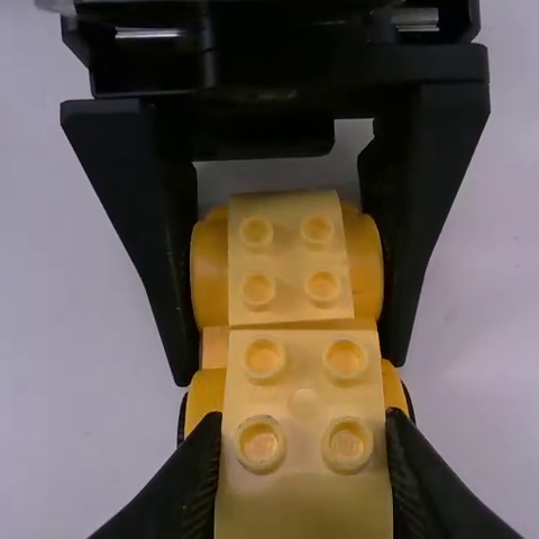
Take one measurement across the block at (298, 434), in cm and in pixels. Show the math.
Real size ≈ 3.1 cm
Edge pixels: (222, 434), (384, 434)
Apparent size = 384 - 222 = 162 px
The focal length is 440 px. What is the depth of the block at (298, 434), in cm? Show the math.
Distance = focal length · real size / apparent size = 440 · 3.1 / 162 = 8.4 cm
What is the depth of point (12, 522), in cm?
12.5
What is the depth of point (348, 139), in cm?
18.6
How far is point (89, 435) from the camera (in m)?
0.135
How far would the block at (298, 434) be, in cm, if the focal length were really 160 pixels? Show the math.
Distance = focal length · real size / apparent size = 160 · 3.1 / 162 = 3.1 cm
